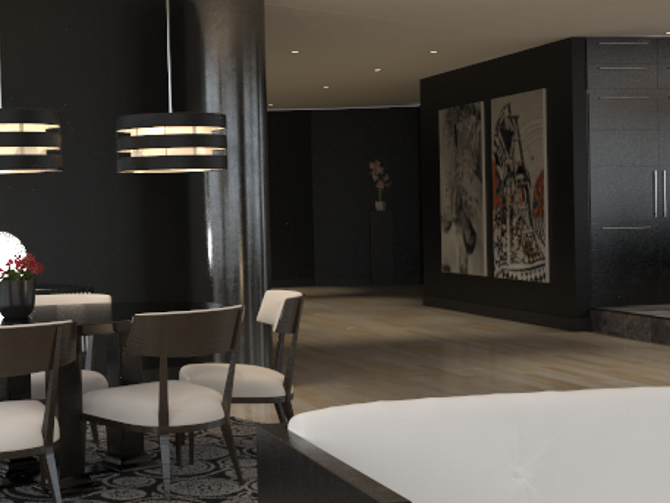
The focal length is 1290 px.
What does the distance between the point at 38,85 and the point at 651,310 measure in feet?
20.4

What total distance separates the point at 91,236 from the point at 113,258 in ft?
0.75

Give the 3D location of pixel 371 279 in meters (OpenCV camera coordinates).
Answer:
(0.54, 0.43, 19.94)

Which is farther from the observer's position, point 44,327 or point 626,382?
point 626,382

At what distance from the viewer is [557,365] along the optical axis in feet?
32.4

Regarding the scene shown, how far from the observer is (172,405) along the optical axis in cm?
544

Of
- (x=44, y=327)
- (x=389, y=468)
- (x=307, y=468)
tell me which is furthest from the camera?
(x=44, y=327)

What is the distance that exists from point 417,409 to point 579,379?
652 centimetres

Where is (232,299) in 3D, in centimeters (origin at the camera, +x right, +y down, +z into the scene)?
(-69, 32, 861)

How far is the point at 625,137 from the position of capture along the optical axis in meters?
12.5

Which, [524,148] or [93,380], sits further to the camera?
[524,148]

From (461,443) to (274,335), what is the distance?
981 centimetres

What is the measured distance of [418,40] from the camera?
1210cm

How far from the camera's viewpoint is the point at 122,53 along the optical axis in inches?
345

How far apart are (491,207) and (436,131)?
174 centimetres

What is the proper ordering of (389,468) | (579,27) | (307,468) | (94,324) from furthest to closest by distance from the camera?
1. (579,27)
2. (94,324)
3. (389,468)
4. (307,468)

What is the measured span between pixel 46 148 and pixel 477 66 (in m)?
9.03

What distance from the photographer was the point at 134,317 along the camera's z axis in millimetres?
5284

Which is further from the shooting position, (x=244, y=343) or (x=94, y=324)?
(x=244, y=343)

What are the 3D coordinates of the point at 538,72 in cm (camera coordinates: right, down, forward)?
(196, -174, 1292)

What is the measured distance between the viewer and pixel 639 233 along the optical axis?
1254 centimetres

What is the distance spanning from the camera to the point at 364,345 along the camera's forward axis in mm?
11484

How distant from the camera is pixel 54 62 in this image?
27.7ft
